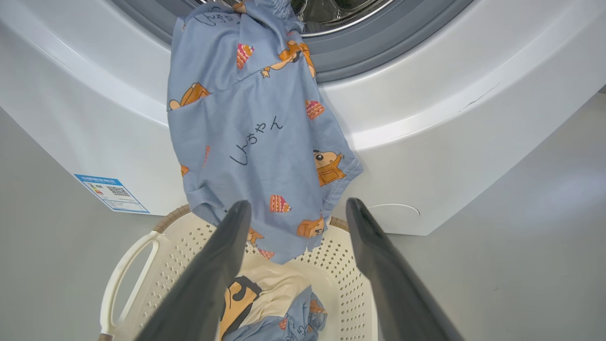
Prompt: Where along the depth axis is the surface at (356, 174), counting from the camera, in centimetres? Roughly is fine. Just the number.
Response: 27

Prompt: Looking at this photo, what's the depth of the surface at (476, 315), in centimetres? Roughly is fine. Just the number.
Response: 37

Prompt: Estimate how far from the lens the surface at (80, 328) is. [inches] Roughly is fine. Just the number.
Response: 13

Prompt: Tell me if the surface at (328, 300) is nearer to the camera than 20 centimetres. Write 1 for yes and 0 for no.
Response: 0

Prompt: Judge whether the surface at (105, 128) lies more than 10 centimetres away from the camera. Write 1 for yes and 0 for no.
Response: 1

